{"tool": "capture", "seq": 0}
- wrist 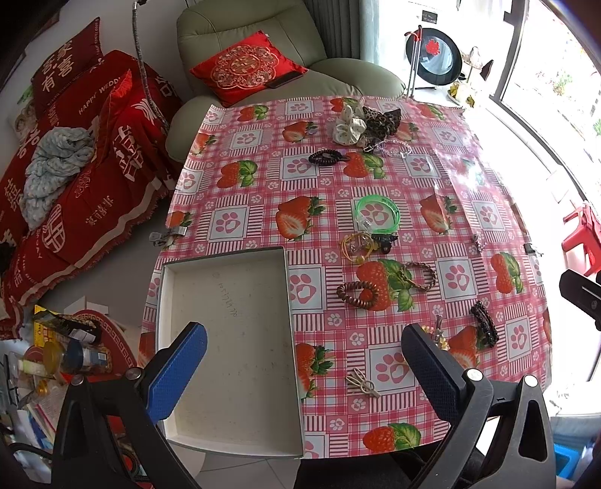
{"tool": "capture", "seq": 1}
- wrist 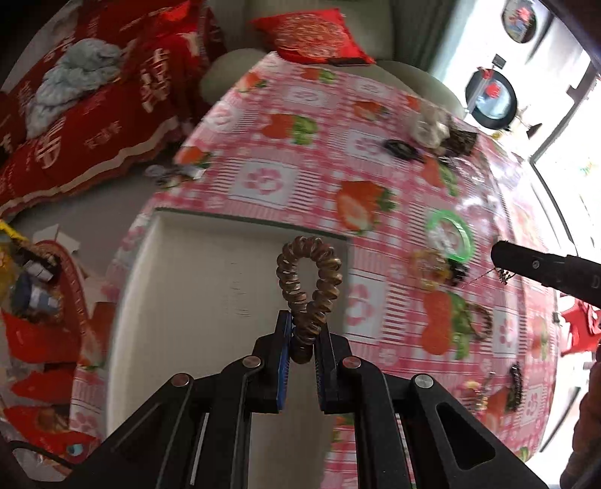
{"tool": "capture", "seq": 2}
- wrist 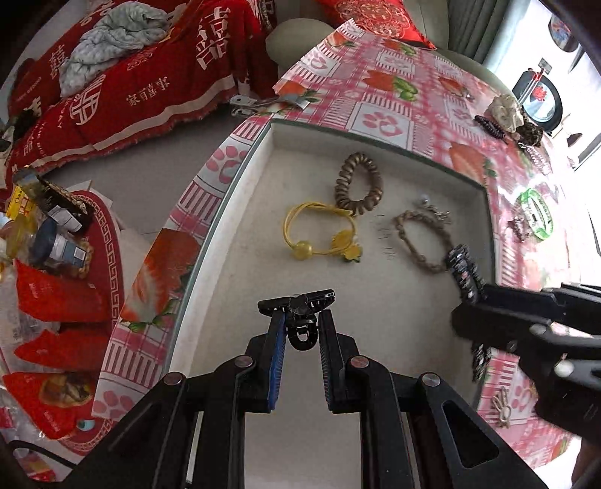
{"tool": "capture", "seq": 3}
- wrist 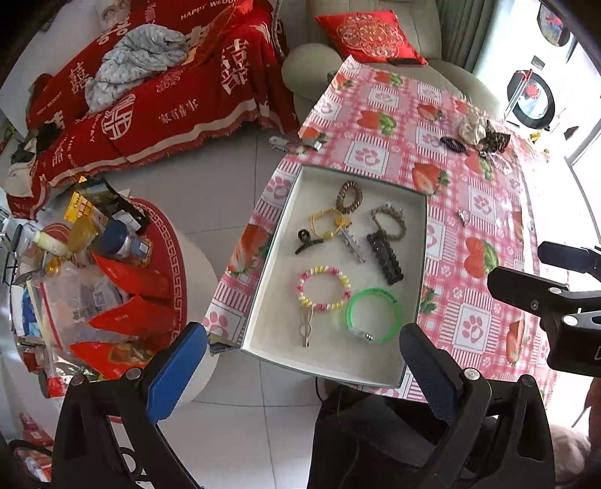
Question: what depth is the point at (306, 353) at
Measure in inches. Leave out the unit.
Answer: 11.2

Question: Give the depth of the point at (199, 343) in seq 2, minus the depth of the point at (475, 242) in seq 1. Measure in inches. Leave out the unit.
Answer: -5.3

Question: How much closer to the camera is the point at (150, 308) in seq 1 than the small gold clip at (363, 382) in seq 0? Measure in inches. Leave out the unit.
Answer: 2.5

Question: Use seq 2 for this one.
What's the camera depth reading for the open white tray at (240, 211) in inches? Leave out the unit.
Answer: 6.9

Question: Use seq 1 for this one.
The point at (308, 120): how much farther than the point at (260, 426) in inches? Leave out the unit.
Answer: 7.4

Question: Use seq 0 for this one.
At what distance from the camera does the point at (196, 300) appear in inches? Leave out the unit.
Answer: 13.2

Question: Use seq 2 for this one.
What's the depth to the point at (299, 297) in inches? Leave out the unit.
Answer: 4.9

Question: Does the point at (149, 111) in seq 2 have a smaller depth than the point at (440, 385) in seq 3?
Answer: no

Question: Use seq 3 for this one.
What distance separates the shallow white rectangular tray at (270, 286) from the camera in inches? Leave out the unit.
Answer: 12.6

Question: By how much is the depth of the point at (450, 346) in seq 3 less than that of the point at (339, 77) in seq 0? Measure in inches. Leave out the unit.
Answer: 21.3

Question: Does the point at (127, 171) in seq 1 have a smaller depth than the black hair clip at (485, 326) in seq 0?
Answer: no

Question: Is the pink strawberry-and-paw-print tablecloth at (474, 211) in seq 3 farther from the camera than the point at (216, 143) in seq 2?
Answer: no

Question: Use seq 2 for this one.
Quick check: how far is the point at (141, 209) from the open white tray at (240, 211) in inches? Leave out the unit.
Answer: 34.5

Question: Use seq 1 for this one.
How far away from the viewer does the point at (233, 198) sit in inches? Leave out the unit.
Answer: 10.6

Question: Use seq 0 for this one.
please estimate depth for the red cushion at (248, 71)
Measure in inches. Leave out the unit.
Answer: 31.9

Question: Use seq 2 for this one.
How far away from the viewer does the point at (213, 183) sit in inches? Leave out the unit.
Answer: 7.6

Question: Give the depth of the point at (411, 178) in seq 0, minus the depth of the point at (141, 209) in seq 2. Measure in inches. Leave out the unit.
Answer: -15.1

